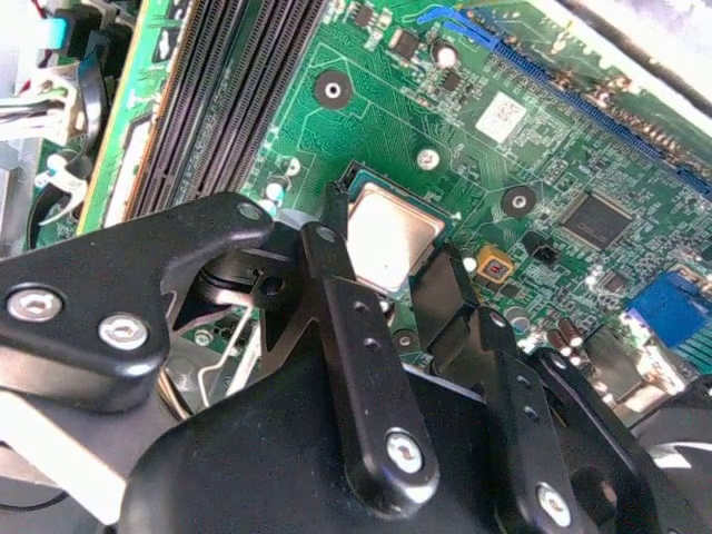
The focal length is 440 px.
What distance separates point (377, 510) from the camera?
Maybe 59 millimetres.
What's the distance from my viewpoint to point (37, 224)?
156 millimetres, roughly.
Any idea how far point (669, 226) is from point (419, 210)?
Approximately 95 millimetres.
Does point (490, 156) fall at a range of less than 60 millimetres from the camera? Yes or no?
No.
How far is point (419, 210) from me, looking through this camera?
That's 146 millimetres.
how far away is point (669, 226) from the camera in this shot
That's 160 millimetres.
Please give distance of point (473, 471) from point (490, 156).
I get 107 millimetres.
